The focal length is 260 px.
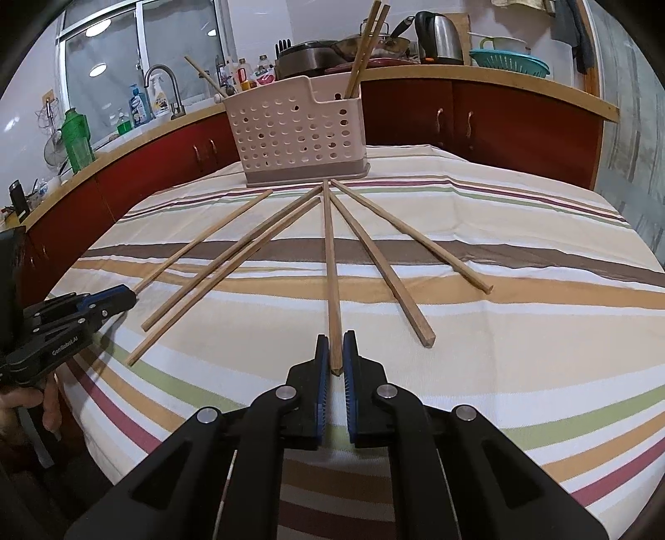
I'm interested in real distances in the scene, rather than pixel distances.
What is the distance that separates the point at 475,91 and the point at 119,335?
74.8 cm

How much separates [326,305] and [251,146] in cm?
28.0

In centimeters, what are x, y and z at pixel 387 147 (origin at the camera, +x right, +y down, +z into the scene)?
(11.2, -27.9, 47.8)

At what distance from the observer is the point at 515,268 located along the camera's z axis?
15.0 centimetres

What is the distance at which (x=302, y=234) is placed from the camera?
0.727 ft

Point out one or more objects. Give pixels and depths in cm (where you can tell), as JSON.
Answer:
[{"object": "sink tap", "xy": [176, 95], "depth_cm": 83.8}, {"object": "pink perforated utensil holder", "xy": [297, 133], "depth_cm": 28.2}, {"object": "kettle", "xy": [440, 37]}]

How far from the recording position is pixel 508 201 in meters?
0.224

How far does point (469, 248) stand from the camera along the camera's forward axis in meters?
0.173

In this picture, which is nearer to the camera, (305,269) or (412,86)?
(305,269)

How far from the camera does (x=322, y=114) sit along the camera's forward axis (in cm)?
26.0

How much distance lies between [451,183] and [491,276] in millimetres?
161

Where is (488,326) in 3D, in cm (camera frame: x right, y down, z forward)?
(8.6, 2.6, 12.2)

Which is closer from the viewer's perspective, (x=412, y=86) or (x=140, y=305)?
(x=140, y=305)

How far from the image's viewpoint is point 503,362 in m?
0.104

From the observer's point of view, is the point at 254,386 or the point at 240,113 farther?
the point at 240,113

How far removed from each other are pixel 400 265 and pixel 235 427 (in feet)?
0.469

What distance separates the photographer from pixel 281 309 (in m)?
0.159

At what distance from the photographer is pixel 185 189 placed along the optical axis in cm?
45.4
